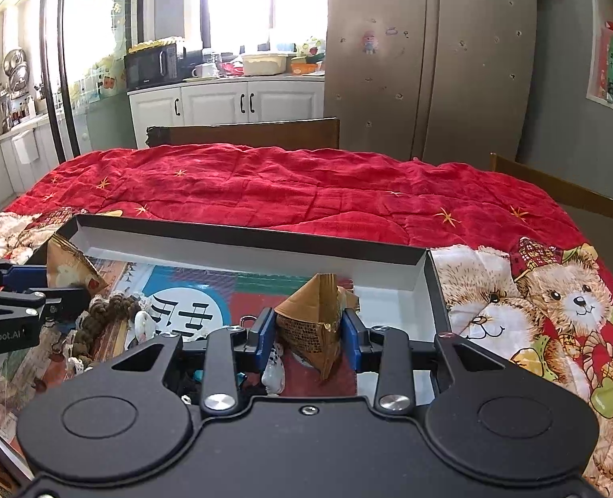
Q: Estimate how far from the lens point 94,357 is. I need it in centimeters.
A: 15.2 cm
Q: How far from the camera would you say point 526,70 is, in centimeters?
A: 83.9 cm
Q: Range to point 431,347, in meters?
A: 0.087 m
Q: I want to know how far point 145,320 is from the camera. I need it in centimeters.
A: 16.5 cm
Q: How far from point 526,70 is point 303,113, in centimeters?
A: 116.8 cm
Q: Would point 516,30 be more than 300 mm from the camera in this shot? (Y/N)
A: Y
